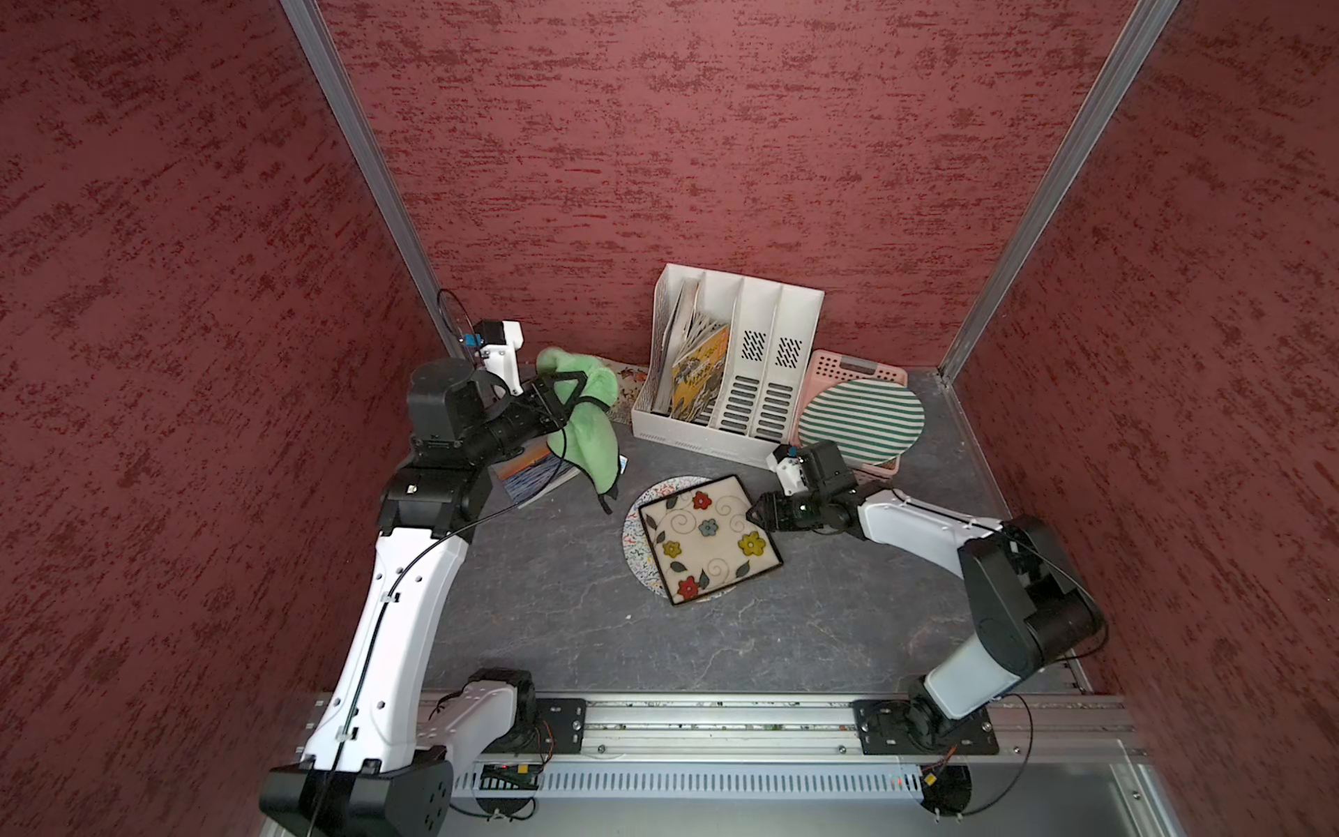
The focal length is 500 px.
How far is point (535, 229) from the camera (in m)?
0.984
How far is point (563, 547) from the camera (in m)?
0.938
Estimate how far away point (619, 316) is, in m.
1.158
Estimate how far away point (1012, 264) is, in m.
1.019
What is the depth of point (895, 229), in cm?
98.5
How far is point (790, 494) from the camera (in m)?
0.853
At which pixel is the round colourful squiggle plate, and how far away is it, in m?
(639, 552), 0.925 m
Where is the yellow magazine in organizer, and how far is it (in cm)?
(694, 377), 101.1 cm
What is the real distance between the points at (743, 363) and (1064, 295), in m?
0.617
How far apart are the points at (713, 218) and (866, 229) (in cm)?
30.2
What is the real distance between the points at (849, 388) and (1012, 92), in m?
0.592
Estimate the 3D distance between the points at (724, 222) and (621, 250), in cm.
21.5
